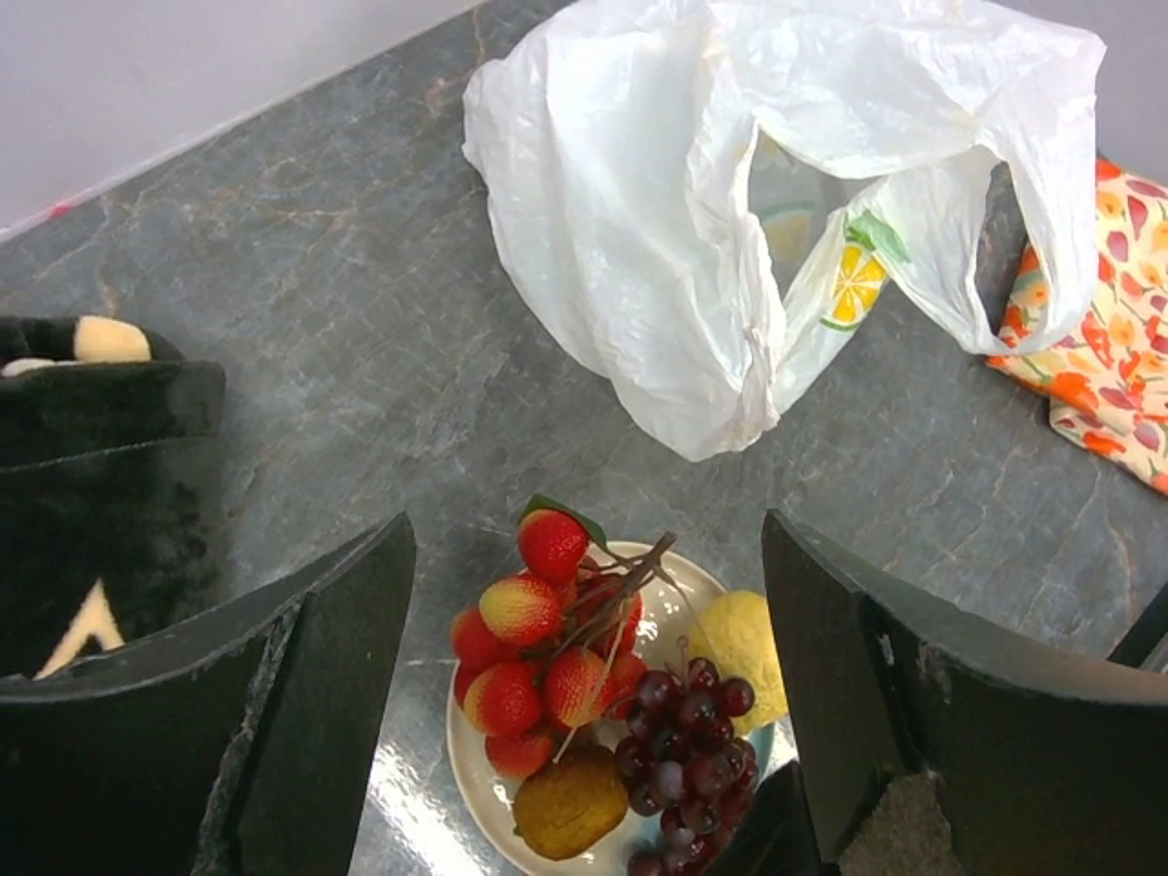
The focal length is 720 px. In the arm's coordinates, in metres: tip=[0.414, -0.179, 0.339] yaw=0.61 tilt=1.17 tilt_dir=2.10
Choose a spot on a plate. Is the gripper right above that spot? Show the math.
Plate: at (488, 794)
Where the gripper would land: (519, 600)
Error right in the picture ≈ -0.010 m
Error up in the picture ≈ -0.107 m
Picture right, in the arm's axes = (cos(yaw), sin(yaw)) = (cos(0.61), sin(0.61)) = (0.820, 0.573)
Picture up, in the arm's axes = (-sin(yaw), cos(yaw)) = (-0.573, 0.820)
Move = error right · picture right + error up · picture up = -0.010 · (0.820, 0.573) + (-0.107) · (-0.573, 0.820) = (0.053, -0.093) m
Target = tip + move = (0.414, -0.179) + (0.053, -0.093) = (0.467, -0.272) m
Distance to move = √(0.053² + (-0.093)²) = 0.107 m
Lined up (within 0.02 m)? 0.107 ≥ 0.02, so no
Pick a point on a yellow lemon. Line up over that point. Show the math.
Yellow lemon: at (743, 652)
Where the gripper would land: (519, 600)
Error right in the picture ≈ 0.130 m
Error up in the picture ≈ -0.026 m
Picture right, in the arm's axes = (cos(yaw), sin(yaw)) = (cos(0.61), sin(0.61)) = (0.820, 0.573)
Picture up, in the arm's axes = (-sin(yaw), cos(yaw)) = (-0.573, 0.820)
Move = error right · picture right + error up · picture up = 0.130 · (0.820, 0.573) + (-0.026) · (-0.573, 0.820) = (0.121, 0.053) m
Target = tip + move = (0.414, -0.179) + (0.121, 0.053) = (0.535, -0.126) m
Distance to move = √(0.121² + 0.053²) = 0.132 m
Lined up already (within 0.02 m)? 0.132 ≥ 0.02, so no
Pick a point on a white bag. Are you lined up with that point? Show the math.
White bag: at (643, 128)
Where the gripper would land: (519, 600)
Error right in the picture ≈ 0.062 m
Error up in the picture ≈ 0.257 m
Picture right, in the arm's axes = (cos(yaw), sin(yaw)) = (cos(0.61), sin(0.61)) = (0.820, 0.573)
Picture up, in the arm's axes = (-sin(yaw), cos(yaw)) = (-0.573, 0.820)
Move = error right · picture right + error up · picture up = 0.062 · (0.820, 0.573) + 0.257 · (-0.573, 0.820) = (-0.096, 0.246) m
Target = tip + move = (0.414, -0.179) + (-0.096, 0.246) = (0.318, 0.067) m
Distance to move = √((-0.096)² + 0.246²) = 0.264 m
Lined up (within 0.02 m)? 0.264 ≥ 0.02, so no
